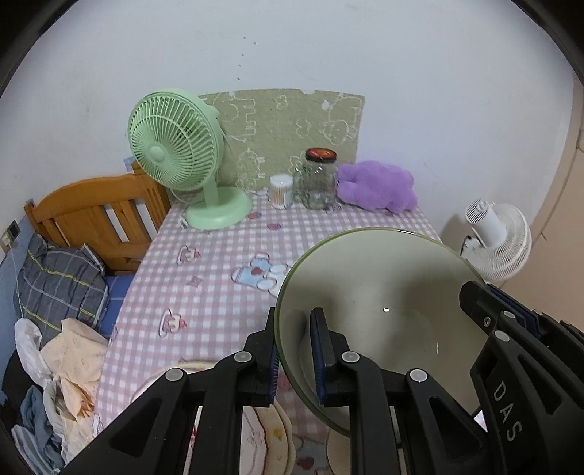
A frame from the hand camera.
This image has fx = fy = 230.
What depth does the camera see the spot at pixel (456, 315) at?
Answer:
roughly 11.3 cm
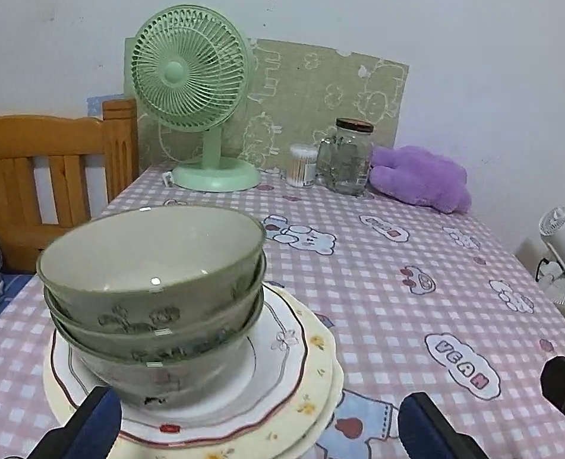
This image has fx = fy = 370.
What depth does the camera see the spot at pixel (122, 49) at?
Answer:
roughly 67.0 cm
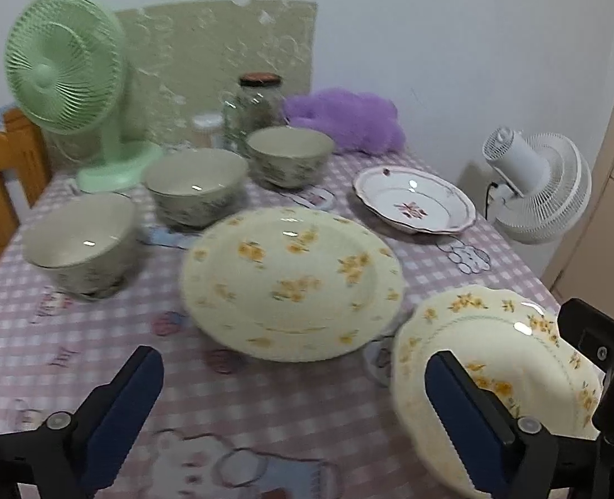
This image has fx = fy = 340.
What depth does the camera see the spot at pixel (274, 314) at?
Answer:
roughly 30.2 cm
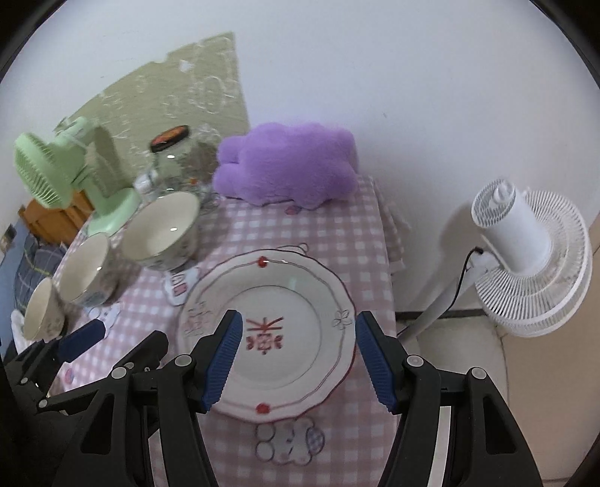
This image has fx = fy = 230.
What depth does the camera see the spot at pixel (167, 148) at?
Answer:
roughly 27.3 cm
